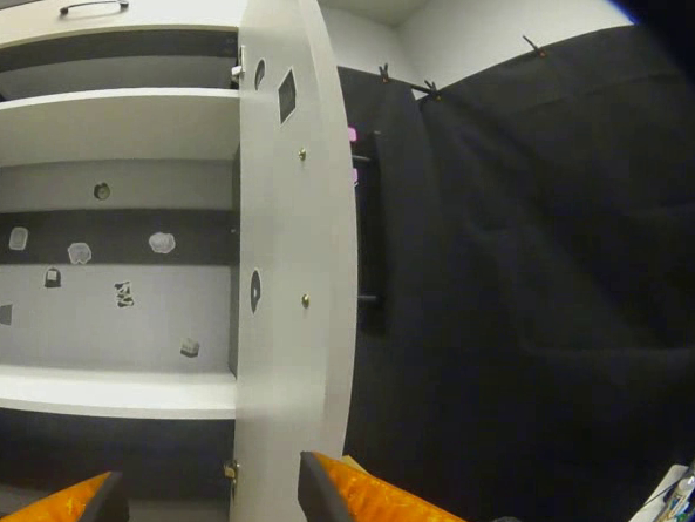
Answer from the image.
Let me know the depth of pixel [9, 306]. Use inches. The depth is 19.0 in.
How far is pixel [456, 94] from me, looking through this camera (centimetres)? I'd estimate 115.9 cm.
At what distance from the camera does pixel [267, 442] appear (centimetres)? Estimated at 26.3 cm.
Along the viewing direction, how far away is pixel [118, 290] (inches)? Roughly 23.2 in from the viewpoint.
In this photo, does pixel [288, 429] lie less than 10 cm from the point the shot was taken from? No.
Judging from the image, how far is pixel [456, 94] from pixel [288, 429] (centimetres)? The distance is about 130.1 cm.
